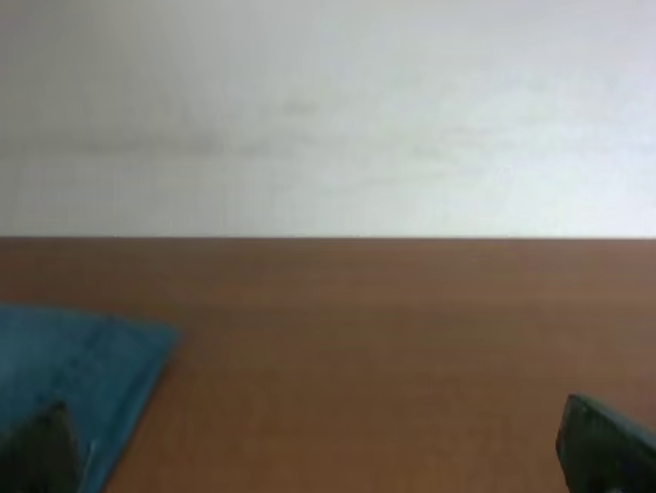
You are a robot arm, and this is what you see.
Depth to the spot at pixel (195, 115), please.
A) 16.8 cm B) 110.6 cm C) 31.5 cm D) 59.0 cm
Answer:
D)
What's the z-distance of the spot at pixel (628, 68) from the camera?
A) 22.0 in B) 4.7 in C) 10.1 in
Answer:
A)
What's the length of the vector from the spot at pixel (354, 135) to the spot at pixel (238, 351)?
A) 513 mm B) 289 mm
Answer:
B)
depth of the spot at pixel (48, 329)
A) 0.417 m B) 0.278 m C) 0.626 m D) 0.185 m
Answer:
A)
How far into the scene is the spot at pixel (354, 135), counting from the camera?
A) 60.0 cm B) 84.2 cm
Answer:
A)
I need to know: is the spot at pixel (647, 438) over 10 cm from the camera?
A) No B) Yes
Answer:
A)
